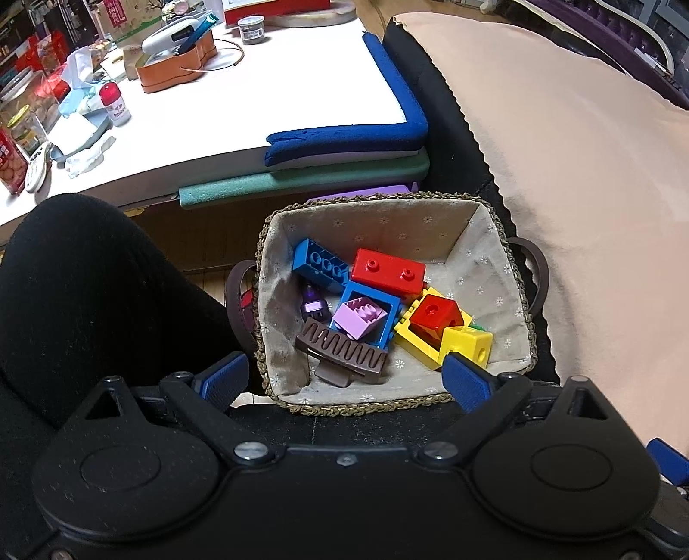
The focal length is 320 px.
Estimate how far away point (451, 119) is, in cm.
34.8
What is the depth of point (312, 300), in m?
0.316
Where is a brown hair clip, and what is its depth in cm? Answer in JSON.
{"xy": [342, 351], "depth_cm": 27.3}
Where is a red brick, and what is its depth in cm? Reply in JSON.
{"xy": [387, 271], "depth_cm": 31.4}
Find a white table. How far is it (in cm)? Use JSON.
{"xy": [258, 99], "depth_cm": 40.9}
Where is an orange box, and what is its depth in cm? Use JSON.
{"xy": [176, 64], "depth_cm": 40.5}
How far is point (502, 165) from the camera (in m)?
0.288
